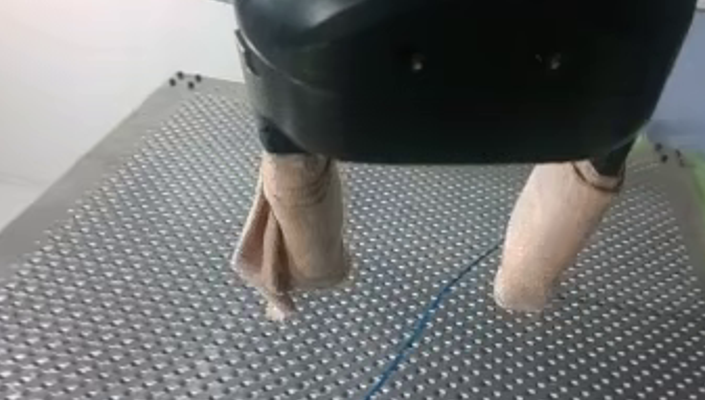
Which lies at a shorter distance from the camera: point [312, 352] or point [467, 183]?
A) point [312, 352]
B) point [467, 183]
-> A
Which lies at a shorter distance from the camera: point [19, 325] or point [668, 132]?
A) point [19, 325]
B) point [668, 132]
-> A
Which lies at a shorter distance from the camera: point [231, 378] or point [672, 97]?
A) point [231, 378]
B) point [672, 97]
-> A
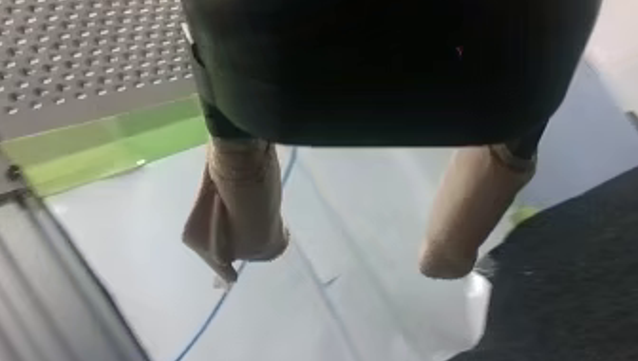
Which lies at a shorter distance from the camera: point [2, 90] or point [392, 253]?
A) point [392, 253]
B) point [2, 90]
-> B
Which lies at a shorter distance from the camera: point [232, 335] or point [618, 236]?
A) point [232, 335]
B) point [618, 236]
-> A
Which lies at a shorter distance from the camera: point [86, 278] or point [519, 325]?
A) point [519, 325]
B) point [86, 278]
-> B
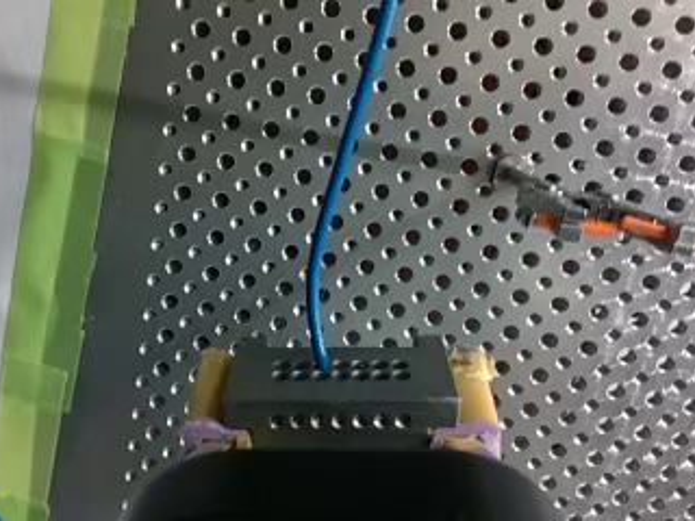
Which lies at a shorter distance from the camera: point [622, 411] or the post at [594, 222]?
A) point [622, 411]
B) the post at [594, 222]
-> B
